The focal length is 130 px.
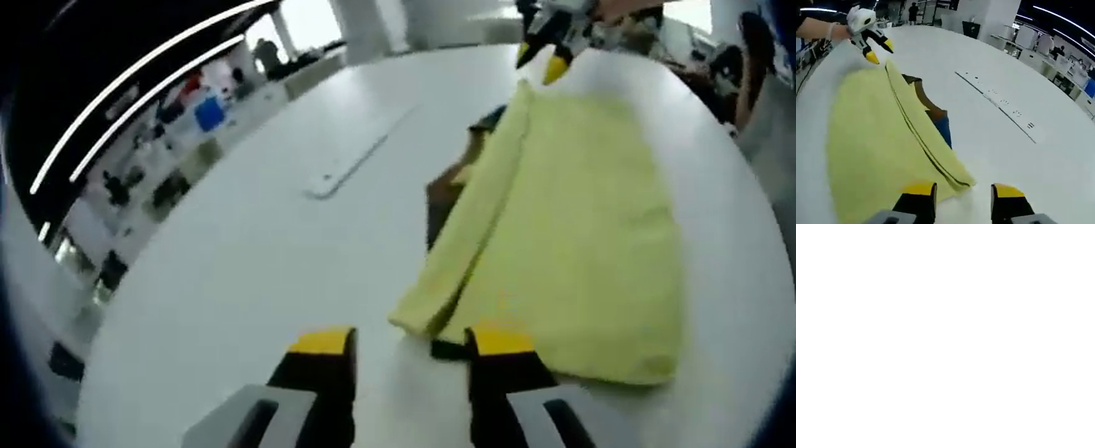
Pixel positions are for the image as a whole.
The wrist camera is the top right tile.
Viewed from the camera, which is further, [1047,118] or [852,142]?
[1047,118]

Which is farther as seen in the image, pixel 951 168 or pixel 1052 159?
pixel 1052 159

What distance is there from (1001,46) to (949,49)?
236.1 centimetres

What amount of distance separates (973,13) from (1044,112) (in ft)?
9.032

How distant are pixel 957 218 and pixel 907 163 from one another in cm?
9.0

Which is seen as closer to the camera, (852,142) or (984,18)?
(852,142)

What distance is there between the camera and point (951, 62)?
0.436 m

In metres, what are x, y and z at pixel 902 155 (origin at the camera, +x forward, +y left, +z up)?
(0.156, 0.056, -0.055)

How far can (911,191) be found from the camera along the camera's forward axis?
0.267 feet

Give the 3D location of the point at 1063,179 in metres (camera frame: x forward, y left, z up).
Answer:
(0.143, -0.225, -0.129)

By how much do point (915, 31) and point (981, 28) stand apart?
1777 millimetres

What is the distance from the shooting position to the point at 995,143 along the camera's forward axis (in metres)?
0.198

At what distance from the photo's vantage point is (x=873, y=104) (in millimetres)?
216

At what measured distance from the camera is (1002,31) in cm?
188.4

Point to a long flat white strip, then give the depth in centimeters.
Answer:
[1000,102], 29.2 centimeters

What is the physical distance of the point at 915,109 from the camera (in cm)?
22.1

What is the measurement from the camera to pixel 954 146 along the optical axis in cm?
18.4

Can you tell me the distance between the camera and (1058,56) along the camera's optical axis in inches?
48.45
